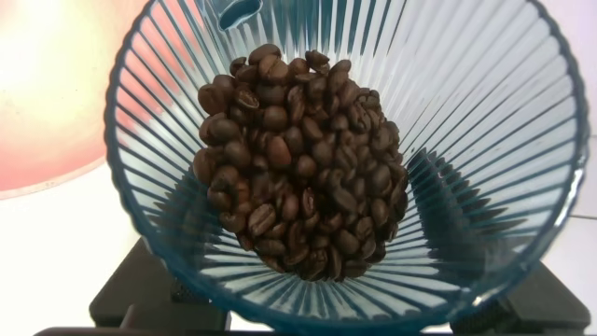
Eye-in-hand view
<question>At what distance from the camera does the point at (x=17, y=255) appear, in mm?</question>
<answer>The point at (x=17, y=255) sits about 156mm away.</answer>
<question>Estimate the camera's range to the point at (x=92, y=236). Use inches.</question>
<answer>7.3in, roughly.</answer>
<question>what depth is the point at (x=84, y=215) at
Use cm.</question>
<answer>About 18.1cm.</answer>
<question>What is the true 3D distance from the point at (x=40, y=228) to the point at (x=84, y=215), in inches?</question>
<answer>Just about 0.9in.</answer>
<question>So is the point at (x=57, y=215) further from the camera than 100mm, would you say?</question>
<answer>yes</answer>
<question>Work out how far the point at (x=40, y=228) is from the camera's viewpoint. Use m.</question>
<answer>That's 0.164m.</answer>
